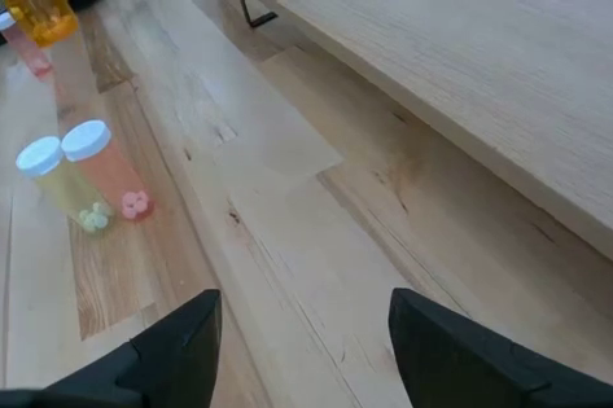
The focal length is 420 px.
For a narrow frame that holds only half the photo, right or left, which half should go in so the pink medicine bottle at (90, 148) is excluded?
right
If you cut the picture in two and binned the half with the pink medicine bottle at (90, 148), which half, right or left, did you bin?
left
